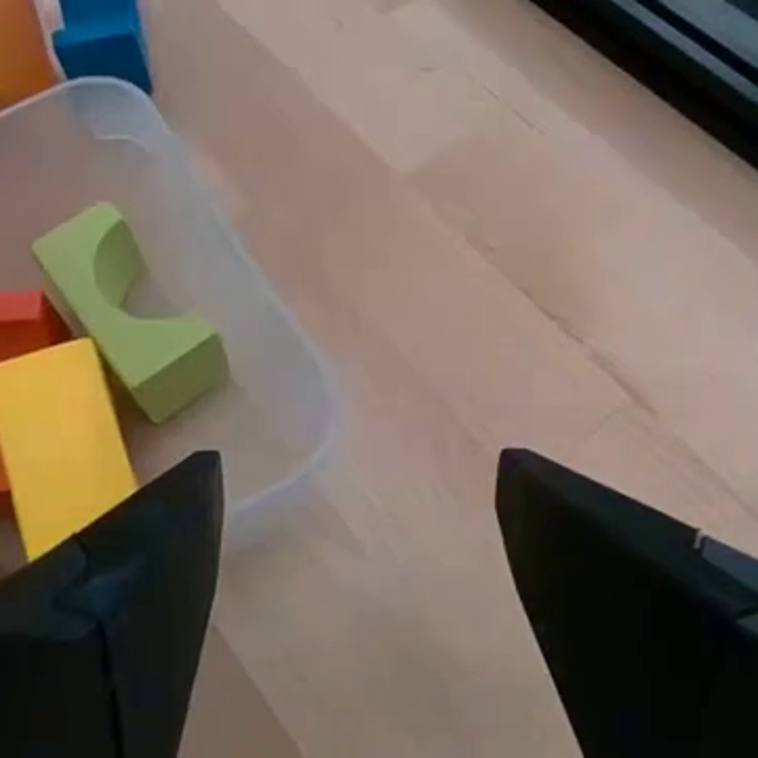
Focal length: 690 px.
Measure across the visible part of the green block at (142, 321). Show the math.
True span ~ 7.0 cm
Edges: (70, 221), (198, 397)
Span in pixels = sqrt((198 - 70)**2 + (397 - 221)**2) = 218 px
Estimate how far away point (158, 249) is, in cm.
24.4
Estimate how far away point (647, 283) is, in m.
0.231
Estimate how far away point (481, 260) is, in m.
0.238
